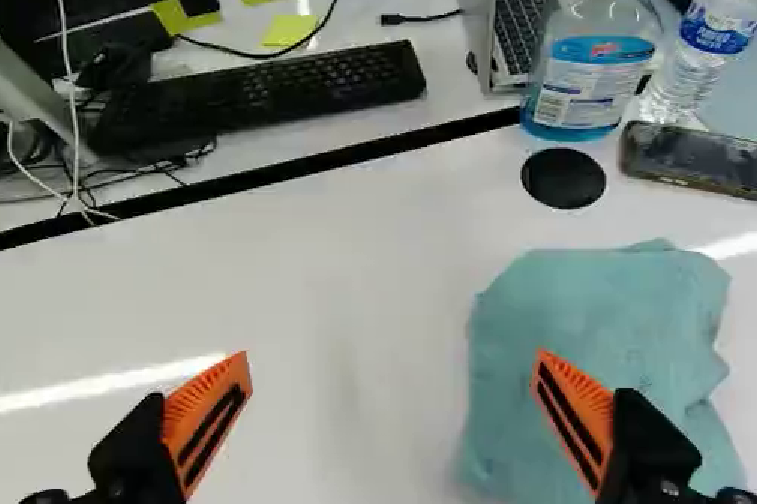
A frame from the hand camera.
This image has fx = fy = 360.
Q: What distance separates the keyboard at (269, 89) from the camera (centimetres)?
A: 47.7 centimetres
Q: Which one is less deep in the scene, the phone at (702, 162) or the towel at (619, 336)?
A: the towel
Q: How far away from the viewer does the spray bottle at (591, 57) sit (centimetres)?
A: 33.7 centimetres
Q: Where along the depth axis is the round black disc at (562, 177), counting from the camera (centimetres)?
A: 40.3 centimetres
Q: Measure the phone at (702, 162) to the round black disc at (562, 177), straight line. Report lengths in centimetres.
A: 14.5 centimetres
